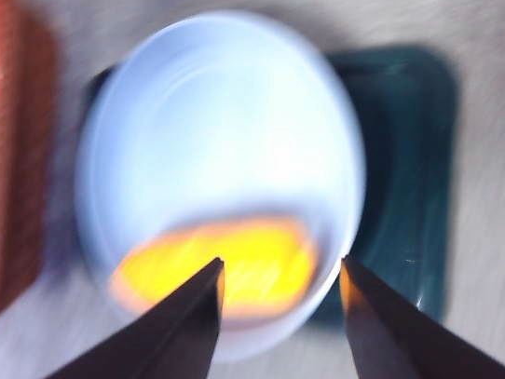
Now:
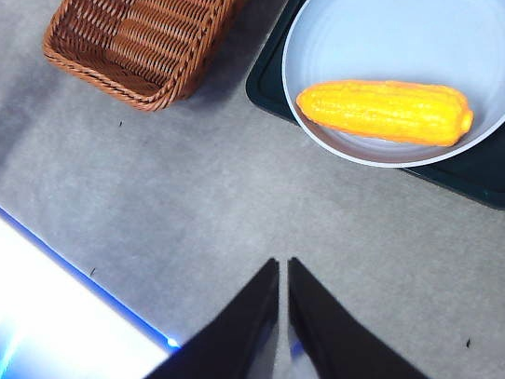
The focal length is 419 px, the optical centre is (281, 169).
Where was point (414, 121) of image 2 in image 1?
[230, 293]
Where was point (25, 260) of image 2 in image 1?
out of view
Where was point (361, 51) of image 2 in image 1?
[178, 175]
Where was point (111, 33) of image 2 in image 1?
out of view
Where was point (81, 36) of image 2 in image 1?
out of view
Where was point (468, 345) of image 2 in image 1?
out of view
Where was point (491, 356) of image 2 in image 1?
out of view
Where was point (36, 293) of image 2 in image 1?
out of view
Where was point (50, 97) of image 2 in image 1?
out of view
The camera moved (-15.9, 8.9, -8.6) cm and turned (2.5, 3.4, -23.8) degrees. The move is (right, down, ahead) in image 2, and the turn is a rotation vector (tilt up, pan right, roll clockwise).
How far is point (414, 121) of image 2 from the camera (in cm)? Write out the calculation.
In image 1: (230, 293)
Lens distortion: small
Corrected for the turn = (230, 293) rotated by (-2.5, -3.4, 23.8) degrees = (154, 277)
Shift in x = 154 - 414 = -260 px
Pixels from centre = 154 - 281 = -127 px
Depth = (focal length * move right - pixels from centre * move ahead) / shift = (419 * (-15.9) - (-127) * (-8.6)) / (-260) = (-6662.1 - 1092.2) / (-260) = -7754.3 / (-260) = 29.8 cm
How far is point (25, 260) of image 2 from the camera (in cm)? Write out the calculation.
In image 1: out of view, so can't triangulate
Depth by eye: about 45.6 cm
